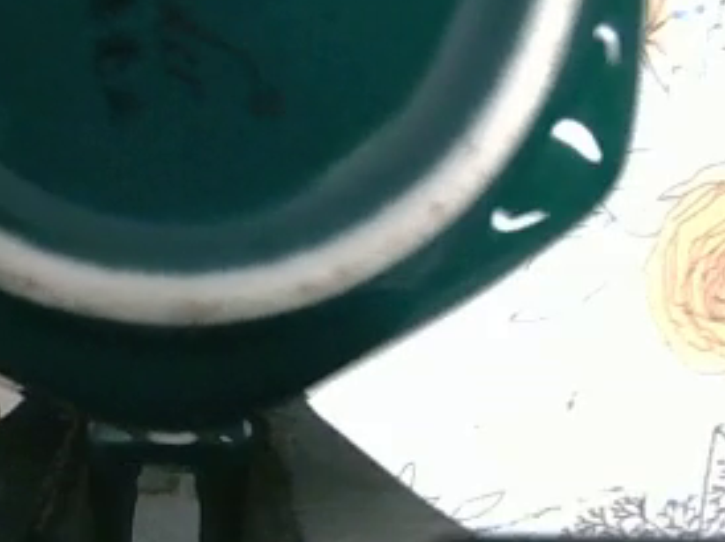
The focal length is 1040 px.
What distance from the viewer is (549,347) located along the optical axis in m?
0.194

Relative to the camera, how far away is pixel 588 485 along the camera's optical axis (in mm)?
200

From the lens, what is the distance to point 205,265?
75 millimetres

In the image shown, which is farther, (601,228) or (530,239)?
(601,228)

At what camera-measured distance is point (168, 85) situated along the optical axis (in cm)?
7.4

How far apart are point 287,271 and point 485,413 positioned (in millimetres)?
123

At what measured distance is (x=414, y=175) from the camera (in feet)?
0.253

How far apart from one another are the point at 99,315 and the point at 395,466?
0.122 m

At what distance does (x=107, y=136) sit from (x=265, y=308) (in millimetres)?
17

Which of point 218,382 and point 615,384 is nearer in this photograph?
point 218,382

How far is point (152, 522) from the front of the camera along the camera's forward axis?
0.109 meters

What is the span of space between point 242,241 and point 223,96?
11 millimetres

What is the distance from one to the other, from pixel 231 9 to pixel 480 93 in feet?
0.063

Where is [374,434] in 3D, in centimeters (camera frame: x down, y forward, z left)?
(2.9, 18.8, -0.2)

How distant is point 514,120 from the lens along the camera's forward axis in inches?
3.09

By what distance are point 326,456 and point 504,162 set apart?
0.034 meters

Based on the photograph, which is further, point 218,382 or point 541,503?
point 541,503

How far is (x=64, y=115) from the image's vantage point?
0.073m

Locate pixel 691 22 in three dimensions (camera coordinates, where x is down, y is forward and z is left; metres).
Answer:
(-0.044, 0.191, -0.057)

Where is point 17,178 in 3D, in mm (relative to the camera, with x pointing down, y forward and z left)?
(-7, 72, 25)

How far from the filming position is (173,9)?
7.3 centimetres
